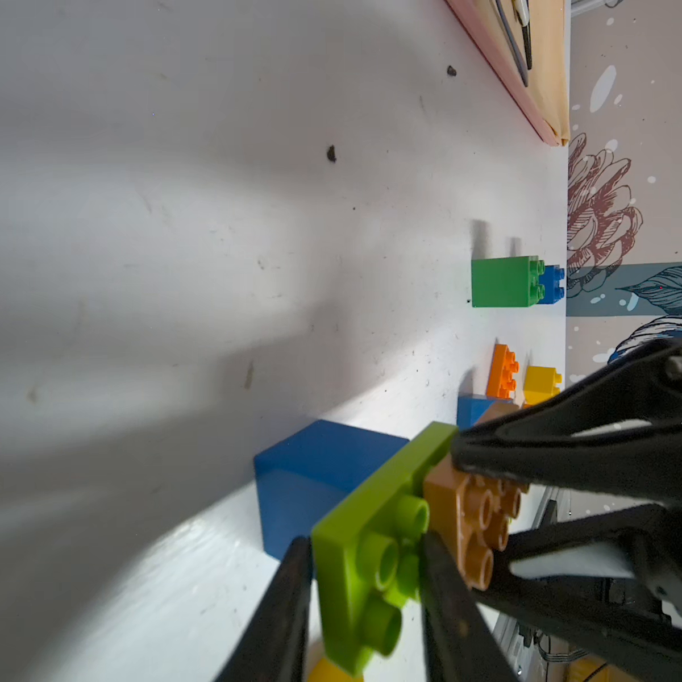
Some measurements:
How far is the lime brick at x=371, y=532 from my fingertips? Measure in mm. A rough figure will do. Answer in a sentence.

Right now, the lime brick at x=371, y=532 is 15 mm from the gripper tips.

